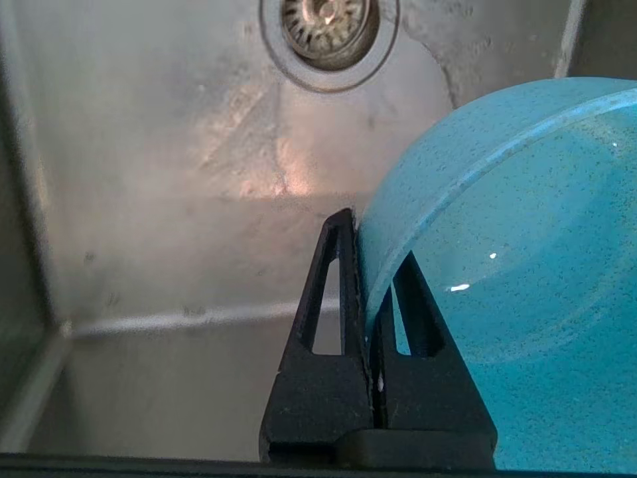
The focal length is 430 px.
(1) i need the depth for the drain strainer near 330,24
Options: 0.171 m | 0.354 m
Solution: 0.354 m
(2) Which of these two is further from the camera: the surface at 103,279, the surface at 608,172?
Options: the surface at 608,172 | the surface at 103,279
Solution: the surface at 103,279
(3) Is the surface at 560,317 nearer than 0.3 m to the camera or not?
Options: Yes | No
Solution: Yes
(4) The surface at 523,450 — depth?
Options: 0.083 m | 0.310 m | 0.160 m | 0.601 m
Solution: 0.160 m
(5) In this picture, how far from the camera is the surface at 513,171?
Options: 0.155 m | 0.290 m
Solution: 0.155 m
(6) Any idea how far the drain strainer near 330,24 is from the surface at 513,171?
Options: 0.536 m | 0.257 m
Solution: 0.257 m
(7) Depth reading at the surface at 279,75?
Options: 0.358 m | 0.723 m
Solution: 0.358 m
